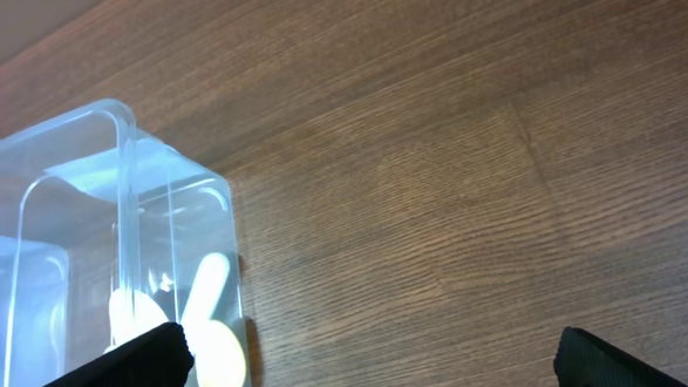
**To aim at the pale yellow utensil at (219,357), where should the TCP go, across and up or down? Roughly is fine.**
10 cm to the left, then 12 cm down

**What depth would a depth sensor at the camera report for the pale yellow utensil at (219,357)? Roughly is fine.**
24 cm

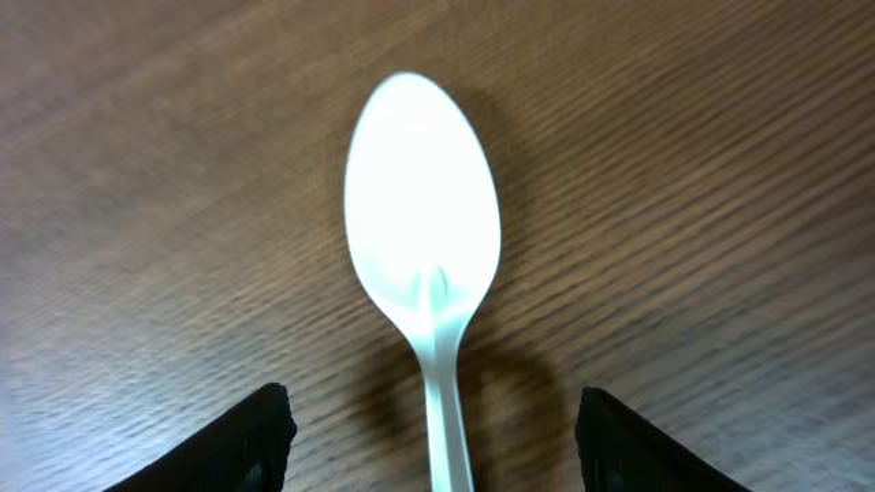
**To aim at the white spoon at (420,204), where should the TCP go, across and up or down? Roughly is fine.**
0 cm to the left, then 3 cm up

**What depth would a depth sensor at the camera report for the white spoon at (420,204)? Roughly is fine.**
11 cm

